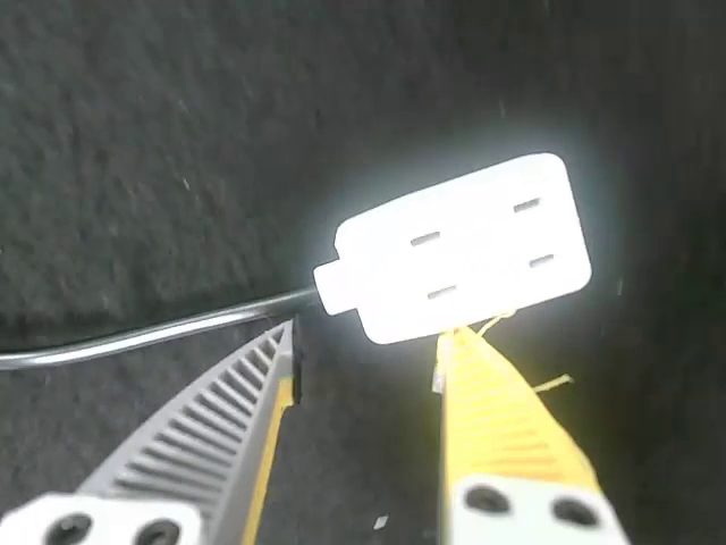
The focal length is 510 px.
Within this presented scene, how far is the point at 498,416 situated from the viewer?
0.312 ft

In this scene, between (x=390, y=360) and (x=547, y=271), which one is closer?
(x=547, y=271)

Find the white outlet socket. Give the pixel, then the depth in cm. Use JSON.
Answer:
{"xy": [465, 244], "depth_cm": 11.0}

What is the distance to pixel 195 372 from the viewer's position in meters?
0.138

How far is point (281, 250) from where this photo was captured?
0.133 meters

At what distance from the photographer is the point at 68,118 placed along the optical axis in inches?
4.97

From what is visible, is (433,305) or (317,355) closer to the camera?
(433,305)

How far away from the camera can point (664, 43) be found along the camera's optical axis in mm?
124

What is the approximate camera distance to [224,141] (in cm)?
12.8

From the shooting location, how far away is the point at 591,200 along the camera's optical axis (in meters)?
0.131

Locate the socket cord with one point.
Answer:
(146, 336)

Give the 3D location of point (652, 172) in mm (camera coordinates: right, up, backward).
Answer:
(76, 23, -130)

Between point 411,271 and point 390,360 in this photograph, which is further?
point 390,360

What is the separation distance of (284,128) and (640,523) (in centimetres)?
14.8

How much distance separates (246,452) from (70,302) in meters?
0.075

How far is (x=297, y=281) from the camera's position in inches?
5.29

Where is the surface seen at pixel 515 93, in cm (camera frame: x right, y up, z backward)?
(4.0, 4.2, -12.6)

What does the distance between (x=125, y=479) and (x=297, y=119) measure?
8.6 centimetres

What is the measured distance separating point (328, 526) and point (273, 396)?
6.4 cm
